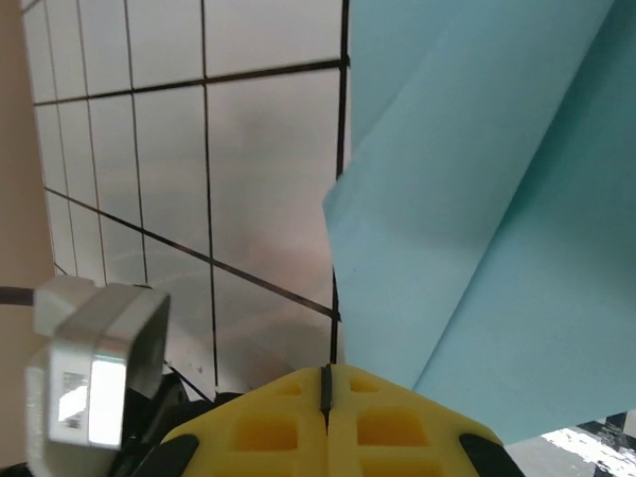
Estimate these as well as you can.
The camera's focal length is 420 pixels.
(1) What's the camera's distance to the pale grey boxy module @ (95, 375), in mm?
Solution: 130 millimetres
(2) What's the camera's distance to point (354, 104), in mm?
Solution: 152 millimetres
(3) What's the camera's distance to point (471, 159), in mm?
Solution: 124 millimetres
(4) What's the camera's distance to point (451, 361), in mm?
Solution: 140 millimetres
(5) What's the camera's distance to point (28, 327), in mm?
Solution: 636 millimetres
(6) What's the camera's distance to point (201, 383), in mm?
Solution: 282 millimetres
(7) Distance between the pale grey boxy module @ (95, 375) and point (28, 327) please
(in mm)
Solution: 637 millimetres
